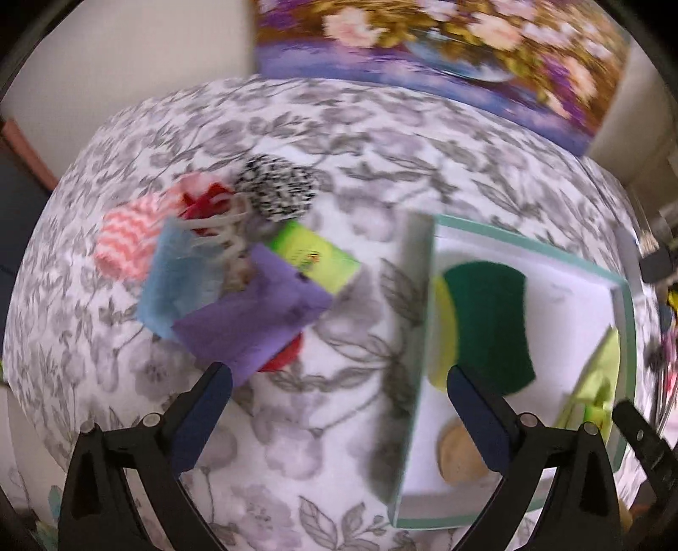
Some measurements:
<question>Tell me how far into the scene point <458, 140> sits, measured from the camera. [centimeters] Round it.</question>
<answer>approx. 25 centimeters</answer>
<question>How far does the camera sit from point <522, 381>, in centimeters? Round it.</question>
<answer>approx. 14 centimeters</answer>
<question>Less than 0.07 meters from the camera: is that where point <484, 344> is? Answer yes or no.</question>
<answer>no</answer>
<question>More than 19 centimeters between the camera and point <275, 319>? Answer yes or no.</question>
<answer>no</answer>
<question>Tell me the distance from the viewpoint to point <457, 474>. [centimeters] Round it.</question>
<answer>approx. 14 centimeters</answer>
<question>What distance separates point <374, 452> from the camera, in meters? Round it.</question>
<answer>approx. 0.16 meters</answer>
